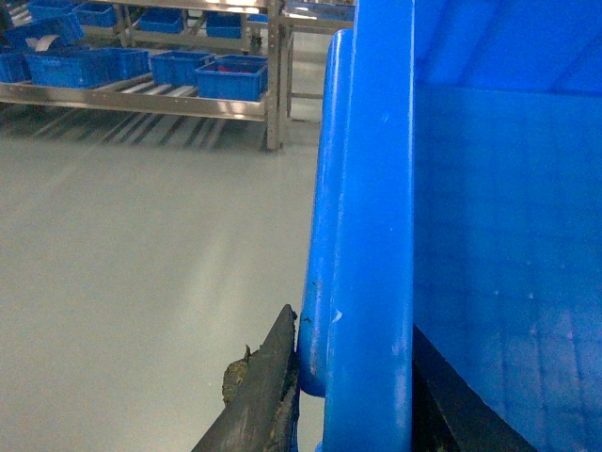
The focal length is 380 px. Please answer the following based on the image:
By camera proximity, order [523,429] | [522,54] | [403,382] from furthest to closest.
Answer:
[522,54]
[523,429]
[403,382]

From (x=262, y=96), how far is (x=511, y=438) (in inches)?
88.41

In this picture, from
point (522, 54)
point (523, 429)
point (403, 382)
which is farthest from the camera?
point (522, 54)

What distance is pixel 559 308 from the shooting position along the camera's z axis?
0.235m

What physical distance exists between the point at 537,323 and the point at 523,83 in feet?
0.548

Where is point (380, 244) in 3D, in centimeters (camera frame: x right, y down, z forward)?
(1.4, 0.2, 7.4)

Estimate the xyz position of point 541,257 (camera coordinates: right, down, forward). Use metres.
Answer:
(0.150, 0.015, 0.246)

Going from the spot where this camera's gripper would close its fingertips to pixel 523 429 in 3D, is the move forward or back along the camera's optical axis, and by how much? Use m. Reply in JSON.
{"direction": "forward", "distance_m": 0.104}

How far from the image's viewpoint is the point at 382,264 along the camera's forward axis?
0.073 metres

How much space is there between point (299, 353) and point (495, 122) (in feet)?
0.845

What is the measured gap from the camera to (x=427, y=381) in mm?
73

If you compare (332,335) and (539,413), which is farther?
(539,413)

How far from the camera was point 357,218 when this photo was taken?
0.249ft

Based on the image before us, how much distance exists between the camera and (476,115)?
278 mm

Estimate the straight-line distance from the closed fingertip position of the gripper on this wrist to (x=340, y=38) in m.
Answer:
0.085

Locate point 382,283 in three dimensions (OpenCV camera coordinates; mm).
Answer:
(14, 9, 72)

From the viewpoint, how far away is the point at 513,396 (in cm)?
21.7

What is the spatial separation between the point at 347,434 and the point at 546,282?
0.743ft

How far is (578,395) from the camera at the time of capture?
219 millimetres

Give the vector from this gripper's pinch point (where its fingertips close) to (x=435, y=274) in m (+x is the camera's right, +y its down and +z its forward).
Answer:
(0.070, 0.002, 0.139)

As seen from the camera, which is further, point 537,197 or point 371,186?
point 537,197

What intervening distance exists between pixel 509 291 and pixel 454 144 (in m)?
0.108

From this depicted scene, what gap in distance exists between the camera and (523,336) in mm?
230

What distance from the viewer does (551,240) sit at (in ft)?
0.820

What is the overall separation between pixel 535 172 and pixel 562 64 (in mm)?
71

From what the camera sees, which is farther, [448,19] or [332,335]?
[448,19]

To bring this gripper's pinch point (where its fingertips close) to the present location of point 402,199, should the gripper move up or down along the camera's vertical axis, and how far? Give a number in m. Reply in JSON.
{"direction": "up", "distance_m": 0.030}
